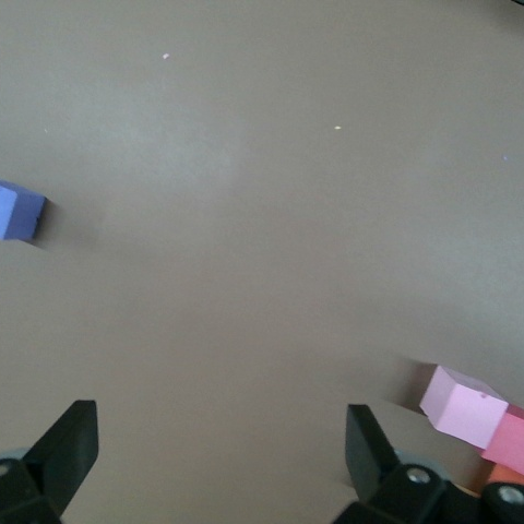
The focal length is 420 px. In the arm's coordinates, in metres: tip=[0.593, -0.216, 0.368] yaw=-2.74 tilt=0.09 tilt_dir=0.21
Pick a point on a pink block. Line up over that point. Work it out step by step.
Pink block: pixel (460, 404)
Going straight down, the gripper lands at: (266, 294)
Error right in the image ~ 0.216 m
Error up in the image ~ -0.116 m
Image right, in the arm's axes = (cos(yaw), sin(yaw)) = (cos(-2.74), sin(-2.74)) = (-0.920, -0.391)
Image up, in the arm's axes = (-sin(yaw), cos(yaw)) = (0.391, -0.920)
Move = error right * image right + error up * image up = 0.216 * (-0.920, -0.391) + (-0.116) * (0.391, -0.920) = (-0.244, 0.022) m
Target = tip + move = (0.593, -0.216) + (-0.244, 0.022) = (0.349, -0.194) m
Distance to move = sqrt((-0.244)**2 + 0.022**2) = 0.245 m
Lined up already (within 0.02 m)? 0.245 >= 0.02, so no
